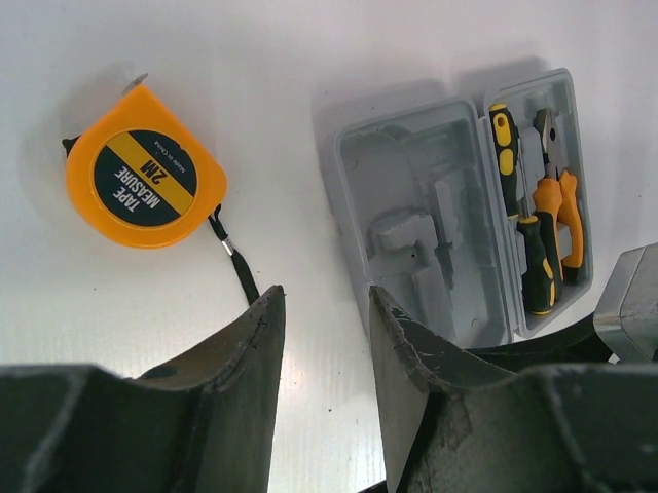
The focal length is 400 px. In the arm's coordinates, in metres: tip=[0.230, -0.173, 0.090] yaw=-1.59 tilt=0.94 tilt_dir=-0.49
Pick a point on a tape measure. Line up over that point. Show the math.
Tape measure: pixel (145, 184)
Spot straight below the gripper: (248, 272)
Offset right in the image ≈ -0.053 m
Offset up in the image ≈ 0.045 m
Image right, in the arm's axes = (cos(yaw), sin(yaw)) = (cos(-1.59), sin(-1.59)) = (-0.019, -1.000)
Image up, in the arm's axes = (-sin(yaw), cos(yaw)) = (1.000, -0.019)
Move = offset right · image right + offset up · image up = -0.053 · (-0.019, -1.000) + 0.045 · (1.000, -0.019) = (0.046, 0.052) m
Target = tip + move = (0.230, -0.173) + (0.046, 0.052) = (0.276, -0.121) m
Length of the move = √(0.046² + 0.052²) = 0.069 m
Already lined up (within 0.02 m)? 0.069 ≥ 0.02, so no
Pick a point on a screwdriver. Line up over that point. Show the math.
Screwdriver: pixel (506, 134)
Spot straight below the gripper: (248, 272)
Offset right in the image ≈ 0.184 m
Offset up in the image ≈ 0.090 m
Image right, in the arm's axes = (cos(yaw), sin(yaw)) = (cos(-1.59), sin(-1.59)) = (-0.019, -1.000)
Image up, in the arm's axes = (-sin(yaw), cos(yaw)) = (1.000, -0.019)
Move = offset right · image right + offset up · image up = 0.184 · (-0.019, -1.000) + 0.090 · (1.000, -0.019) = (0.087, -0.186) m
Target = tip + move = (0.230, -0.173) + (0.087, -0.186) = (0.317, -0.359) m
Length of the move = √(0.087² + (-0.186)²) = 0.205 m
Already lined up (within 0.02 m)? 0.205 ≥ 0.02, so no
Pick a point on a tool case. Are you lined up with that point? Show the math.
Tool case: pixel (412, 184)
Spot straight below the gripper: (248, 272)
Offset right in the image ≈ 0.115 m
Offset up in the image ≈ 0.052 m
Image right, in the arm's axes = (cos(yaw), sin(yaw)) = (cos(-1.59), sin(-1.59)) = (-0.019, -1.000)
Image up, in the arm's axes = (-sin(yaw), cos(yaw)) = (1.000, -0.019)
Move = offset right · image right + offset up · image up = 0.115 · (-0.019, -1.000) + 0.052 · (1.000, -0.019) = (0.050, -0.116) m
Target = tip + move = (0.230, -0.173) + (0.050, -0.116) = (0.280, -0.289) m
Length of the move = √(0.050² + (-0.116)²) = 0.126 m
Lined up (within 0.02 m)? 0.126 ≥ 0.02, so no
